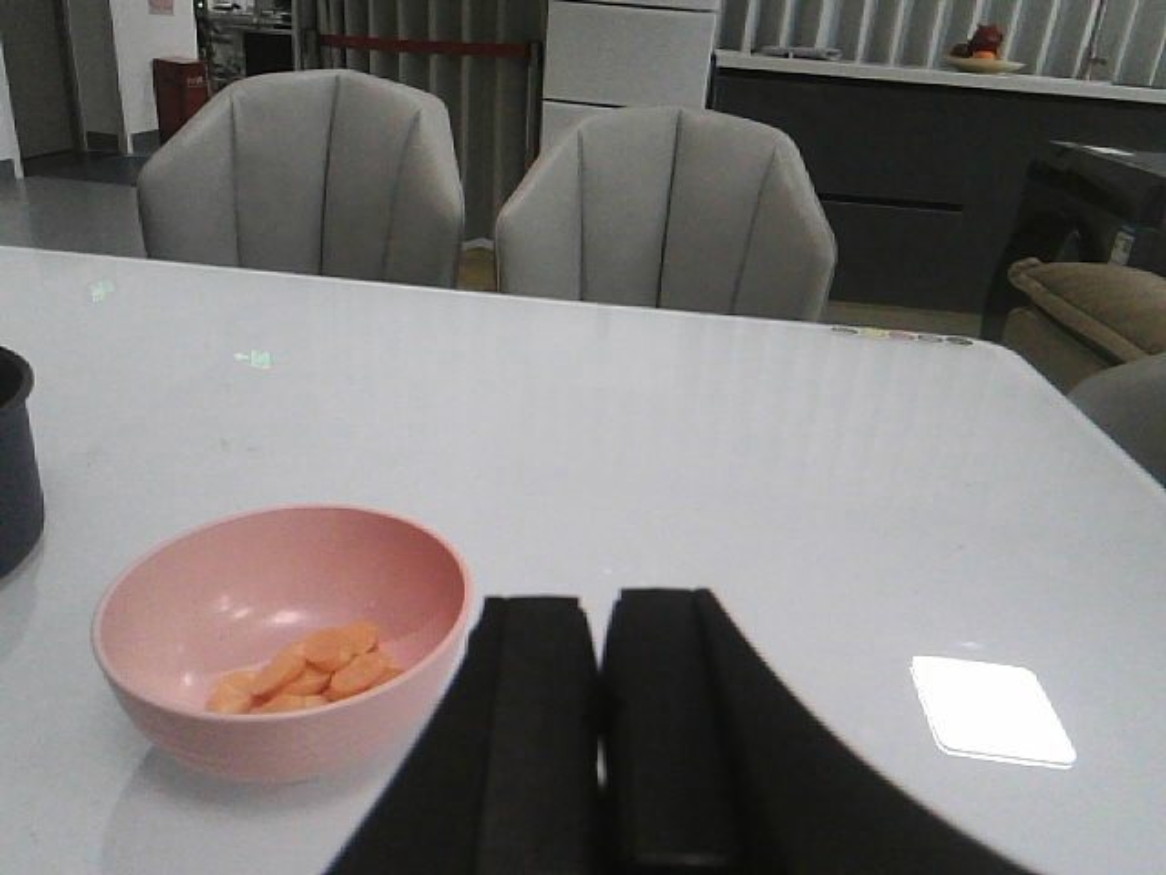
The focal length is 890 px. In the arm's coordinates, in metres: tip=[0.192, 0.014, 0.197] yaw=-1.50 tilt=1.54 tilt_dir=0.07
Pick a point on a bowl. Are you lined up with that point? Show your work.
Bowl: pixel (232, 591)
Spot straight below the gripper: (601, 663)
Gap right in the image ~ -0.147 m
Gap up in the image ~ 0.223 m
Image right, in the arm's axes = (cos(yaw), sin(yaw)) = (cos(-1.50), sin(-1.50)) = (0.071, -0.997)
Image up, in the arm's axes = (-sin(yaw), cos(yaw)) = (0.997, 0.071)
Move = gap right * image right + gap up * image up = -0.147 * (0.071, -0.997) + 0.223 * (0.997, 0.071) = (0.212, 0.162) m
New position = tip + move = (0.192, 0.014) + (0.212, 0.162) = (0.404, 0.176) m
Length of the move = sqrt(0.212**2 + 0.162**2) = 0.267 m
Lined up (within 0.02 m)? 0.267 >= 0.02, so no
